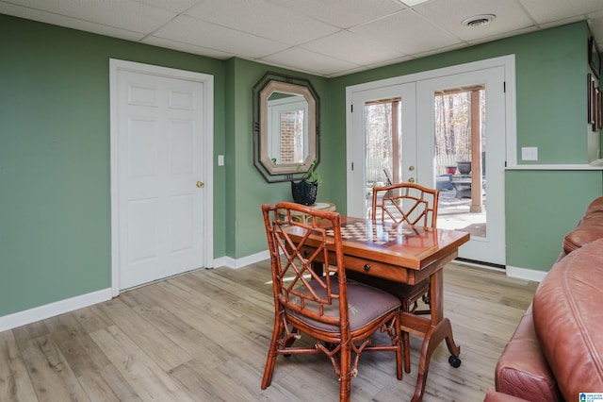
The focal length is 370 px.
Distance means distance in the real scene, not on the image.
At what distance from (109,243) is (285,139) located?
2241 mm

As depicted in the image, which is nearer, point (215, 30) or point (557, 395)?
point (557, 395)

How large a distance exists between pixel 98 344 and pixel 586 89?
13.7 ft

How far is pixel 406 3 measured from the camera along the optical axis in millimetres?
2605

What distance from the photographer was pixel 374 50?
371 cm

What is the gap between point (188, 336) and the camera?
8.10 ft

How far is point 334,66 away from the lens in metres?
4.34

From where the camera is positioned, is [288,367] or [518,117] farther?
[518,117]

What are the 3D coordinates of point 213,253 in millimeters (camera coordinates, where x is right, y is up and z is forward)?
(-951, -564, 3965)

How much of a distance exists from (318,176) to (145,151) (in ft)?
6.97

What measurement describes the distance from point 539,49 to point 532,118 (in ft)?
1.96

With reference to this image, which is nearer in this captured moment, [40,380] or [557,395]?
[557,395]

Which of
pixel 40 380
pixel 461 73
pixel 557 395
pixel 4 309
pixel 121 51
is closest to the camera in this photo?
pixel 557 395

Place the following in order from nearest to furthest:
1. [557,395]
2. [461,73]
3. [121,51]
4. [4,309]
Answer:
[557,395] < [4,309] < [121,51] < [461,73]

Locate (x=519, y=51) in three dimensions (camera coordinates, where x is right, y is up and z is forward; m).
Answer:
(2.00, 1.37, 3.37)

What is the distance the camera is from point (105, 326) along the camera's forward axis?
2.61 metres

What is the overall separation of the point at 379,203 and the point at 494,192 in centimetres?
137

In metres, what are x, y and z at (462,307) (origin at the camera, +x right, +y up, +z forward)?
(1.24, -0.82, 2.84)

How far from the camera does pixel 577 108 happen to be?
3.10 meters

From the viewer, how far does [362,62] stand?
4.18 meters

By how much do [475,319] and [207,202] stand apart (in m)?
2.71

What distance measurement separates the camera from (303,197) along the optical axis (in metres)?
4.28

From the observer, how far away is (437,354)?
219cm
